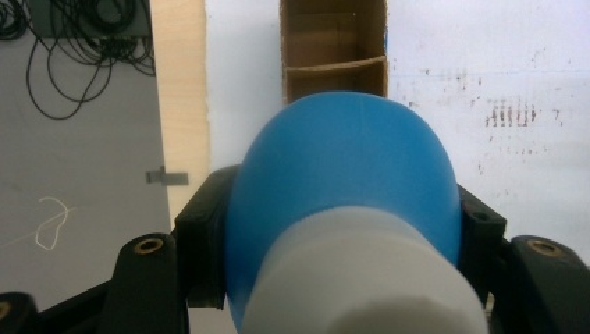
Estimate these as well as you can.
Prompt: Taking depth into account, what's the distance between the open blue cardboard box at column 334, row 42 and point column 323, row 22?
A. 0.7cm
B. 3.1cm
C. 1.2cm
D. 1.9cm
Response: B

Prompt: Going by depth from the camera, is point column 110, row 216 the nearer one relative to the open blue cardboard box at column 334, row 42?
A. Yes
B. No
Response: B

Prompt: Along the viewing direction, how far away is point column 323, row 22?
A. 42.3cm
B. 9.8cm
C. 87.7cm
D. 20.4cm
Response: A

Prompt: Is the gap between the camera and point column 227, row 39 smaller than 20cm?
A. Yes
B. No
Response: B

